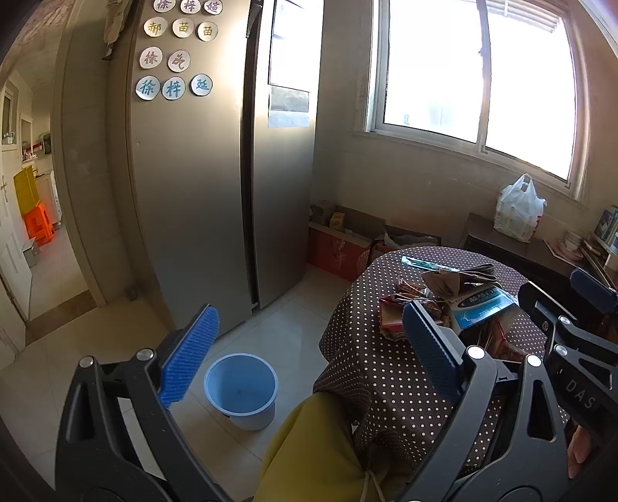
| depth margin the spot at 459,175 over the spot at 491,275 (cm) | 82.4 |
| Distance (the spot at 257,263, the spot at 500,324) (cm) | 104.2 |
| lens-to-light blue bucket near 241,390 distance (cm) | 78.0 |
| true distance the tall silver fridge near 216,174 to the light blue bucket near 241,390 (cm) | 83.9 |
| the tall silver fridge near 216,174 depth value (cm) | 79.3 |
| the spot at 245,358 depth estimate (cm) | 74.5 |
